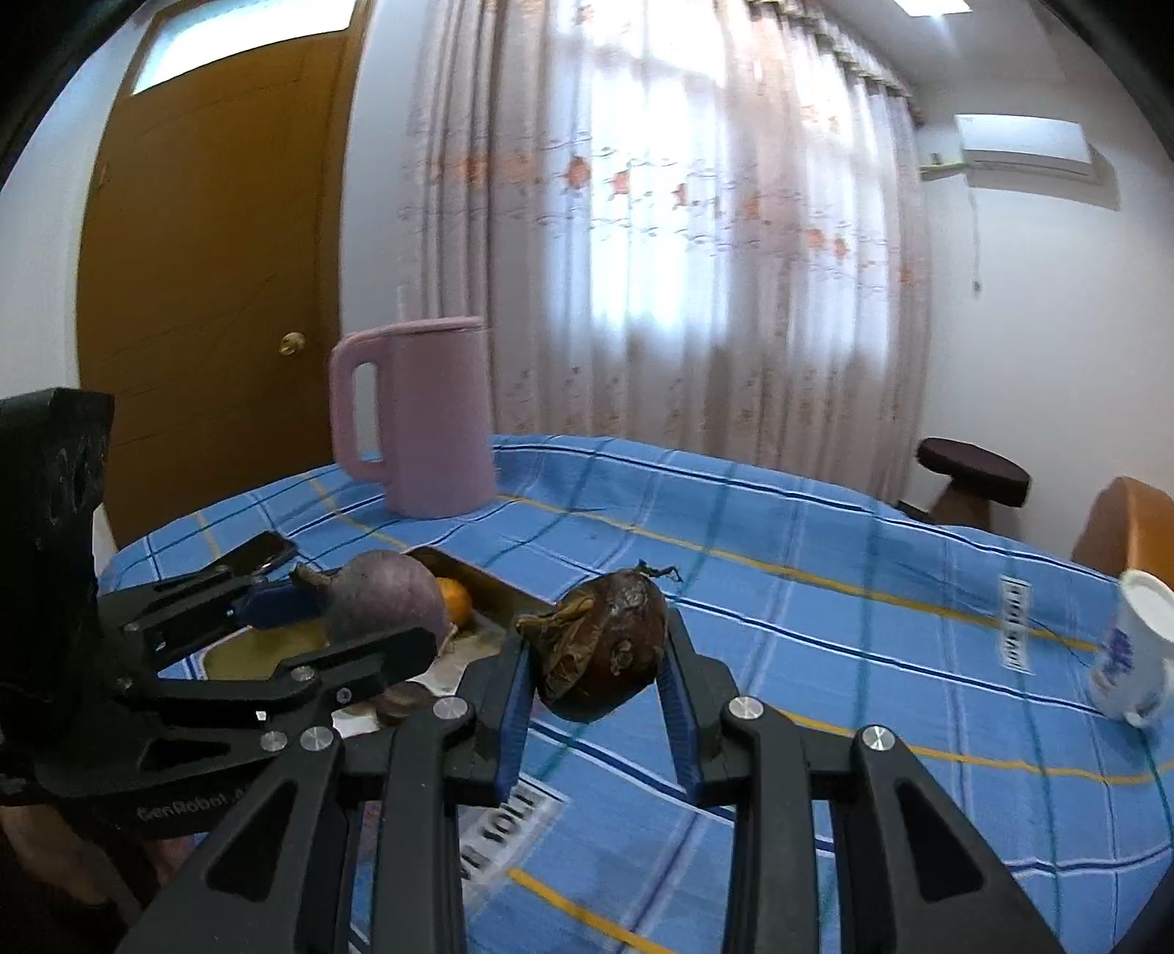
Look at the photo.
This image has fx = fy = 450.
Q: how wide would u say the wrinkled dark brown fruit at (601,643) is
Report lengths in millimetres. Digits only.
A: 33
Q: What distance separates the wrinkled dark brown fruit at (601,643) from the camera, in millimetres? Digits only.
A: 92
